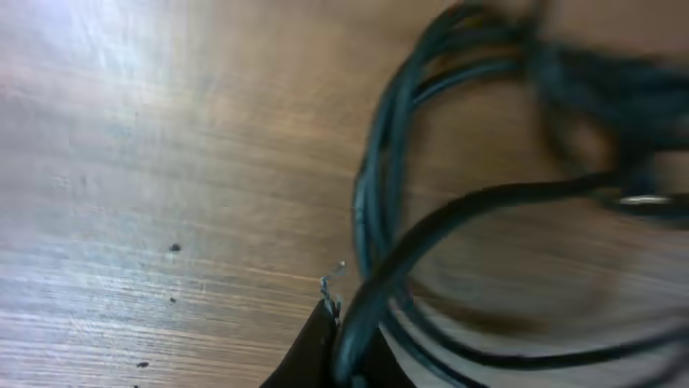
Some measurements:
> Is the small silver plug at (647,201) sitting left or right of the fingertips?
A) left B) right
B
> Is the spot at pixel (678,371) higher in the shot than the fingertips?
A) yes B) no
B
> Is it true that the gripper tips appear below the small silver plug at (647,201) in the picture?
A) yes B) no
A
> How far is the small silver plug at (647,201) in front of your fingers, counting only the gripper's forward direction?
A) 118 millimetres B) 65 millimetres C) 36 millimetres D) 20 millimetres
B
